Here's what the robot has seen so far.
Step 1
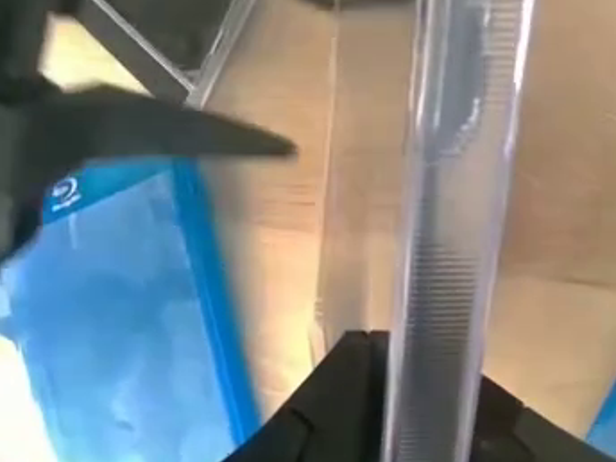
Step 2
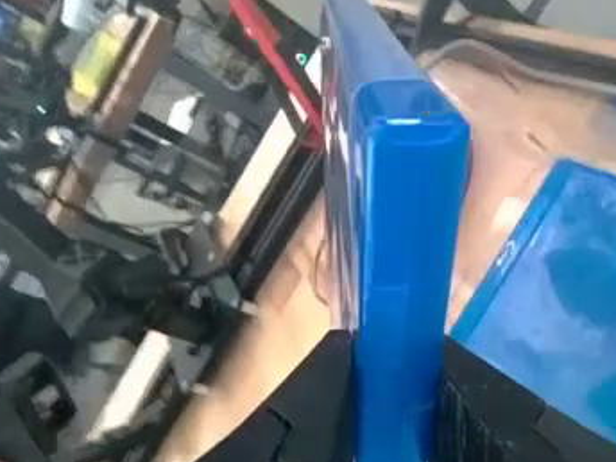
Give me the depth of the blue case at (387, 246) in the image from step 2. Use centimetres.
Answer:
about 8 cm
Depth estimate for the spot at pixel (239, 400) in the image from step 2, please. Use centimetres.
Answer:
about 57 cm
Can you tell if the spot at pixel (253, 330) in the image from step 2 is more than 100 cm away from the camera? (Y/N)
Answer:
N
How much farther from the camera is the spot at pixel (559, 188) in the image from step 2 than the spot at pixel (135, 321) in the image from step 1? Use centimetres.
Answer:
11 cm
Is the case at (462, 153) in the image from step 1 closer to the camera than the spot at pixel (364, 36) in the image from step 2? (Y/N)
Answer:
Y
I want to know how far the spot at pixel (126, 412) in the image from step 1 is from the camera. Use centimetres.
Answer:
about 24 cm
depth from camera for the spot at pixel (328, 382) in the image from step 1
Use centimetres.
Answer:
about 8 cm
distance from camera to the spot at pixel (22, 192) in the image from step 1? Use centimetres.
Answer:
about 17 cm
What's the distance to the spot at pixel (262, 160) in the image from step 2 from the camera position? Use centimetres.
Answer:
about 73 cm
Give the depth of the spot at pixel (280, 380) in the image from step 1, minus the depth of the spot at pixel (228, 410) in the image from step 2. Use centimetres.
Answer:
-38 cm
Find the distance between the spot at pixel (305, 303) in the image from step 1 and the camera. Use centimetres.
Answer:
about 20 cm
